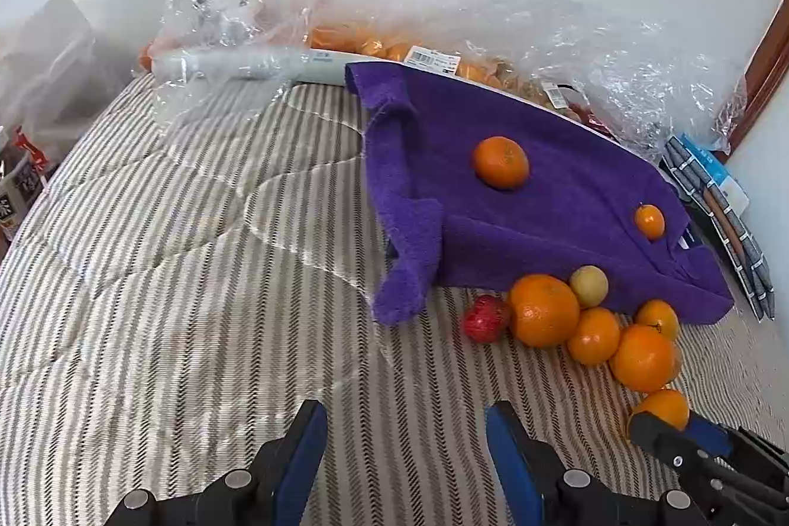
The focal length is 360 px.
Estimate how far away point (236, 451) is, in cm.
12.4
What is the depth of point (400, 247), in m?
0.153
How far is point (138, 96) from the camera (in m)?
0.226
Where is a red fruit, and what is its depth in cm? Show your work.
Position in the image: (485, 318)
Edge pixels: (485, 293), (485, 344)
Size in the image = 344 - 293 = 51 px
Actual size ~ 2.5 cm
Distance = focal length * actual size / size in the image = 360 * 2.5 / 51 = 17.6 cm
